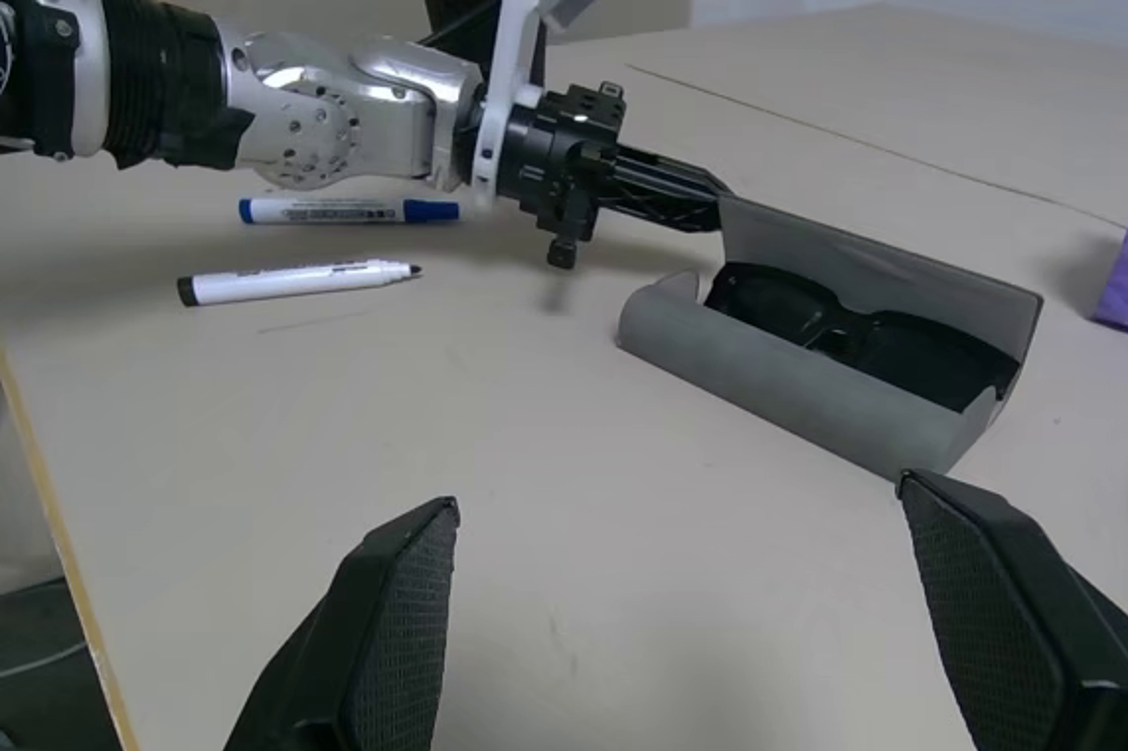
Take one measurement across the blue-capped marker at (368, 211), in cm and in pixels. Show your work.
True size ≈ 12.0 cm
Edges: (240, 211), (459, 211)
Size in pixels = 459 - 240 = 219 px
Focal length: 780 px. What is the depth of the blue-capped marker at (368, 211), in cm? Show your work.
Distance = focal length * true size / size in pixels = 780 * 12.0 / 219 = 42.7 cm
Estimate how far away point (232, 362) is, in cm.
33.2
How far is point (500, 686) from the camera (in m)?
0.220
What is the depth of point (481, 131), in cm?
33.6
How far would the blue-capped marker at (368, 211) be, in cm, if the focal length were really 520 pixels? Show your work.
Distance = focal length * true size / size in pixels = 520 * 12.0 / 219 = 28.5 cm
